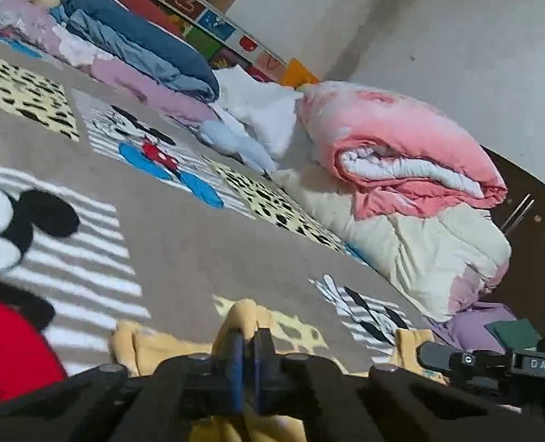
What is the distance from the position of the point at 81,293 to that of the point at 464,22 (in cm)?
203.4

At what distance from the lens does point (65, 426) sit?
60mm

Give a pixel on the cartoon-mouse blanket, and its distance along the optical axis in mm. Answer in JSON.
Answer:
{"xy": [163, 246], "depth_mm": 379}

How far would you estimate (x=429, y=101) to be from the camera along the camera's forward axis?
167.2 centimetres

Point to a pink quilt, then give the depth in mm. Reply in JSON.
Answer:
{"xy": [398, 148], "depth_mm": 1040}

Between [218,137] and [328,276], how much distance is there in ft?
1.882

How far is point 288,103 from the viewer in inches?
56.78

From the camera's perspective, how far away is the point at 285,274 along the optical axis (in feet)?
1.768

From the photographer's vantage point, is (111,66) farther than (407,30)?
No

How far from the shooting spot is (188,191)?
594 mm

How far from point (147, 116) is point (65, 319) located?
815 millimetres

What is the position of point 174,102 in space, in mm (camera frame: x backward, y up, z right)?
(-1140, 352, -285)

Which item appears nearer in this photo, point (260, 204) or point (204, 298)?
point (204, 298)

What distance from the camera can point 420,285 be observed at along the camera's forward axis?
0.904 meters

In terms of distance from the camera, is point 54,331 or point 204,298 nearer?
point 54,331

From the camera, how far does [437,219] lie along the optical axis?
3.432 feet

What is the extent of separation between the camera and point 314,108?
49.24 inches

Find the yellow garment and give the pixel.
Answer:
[240, 315]

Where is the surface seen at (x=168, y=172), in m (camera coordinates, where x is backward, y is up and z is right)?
(-0.614, 0.077, -0.161)

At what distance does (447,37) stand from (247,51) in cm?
96.3
